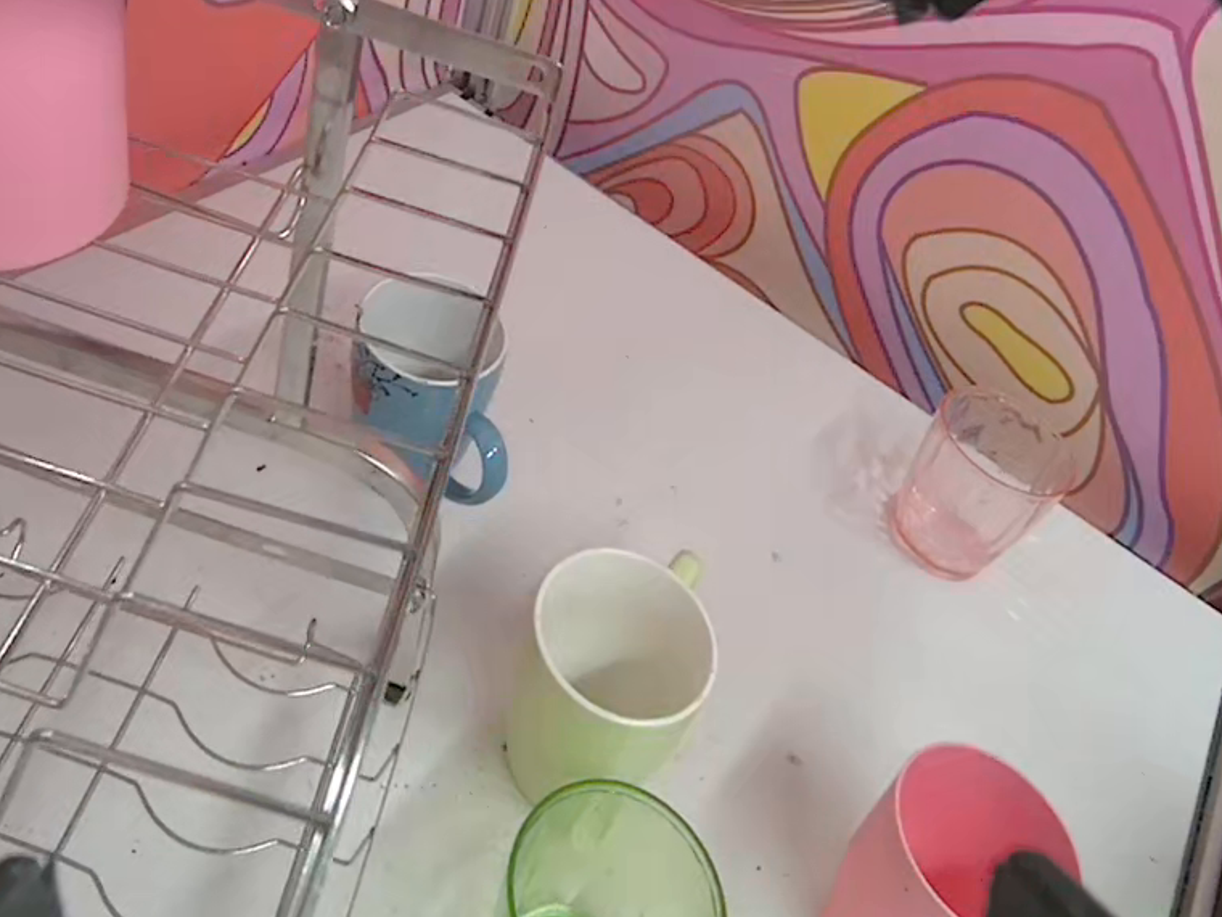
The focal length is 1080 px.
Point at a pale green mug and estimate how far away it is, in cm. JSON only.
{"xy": [647, 663], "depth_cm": 51.0}
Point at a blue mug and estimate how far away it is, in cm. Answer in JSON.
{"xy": [433, 328], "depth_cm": 61.6}
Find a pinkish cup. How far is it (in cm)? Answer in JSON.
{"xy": [957, 811], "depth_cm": 47.8}
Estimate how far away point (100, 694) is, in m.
0.498
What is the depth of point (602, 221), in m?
0.871
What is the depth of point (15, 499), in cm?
56.3
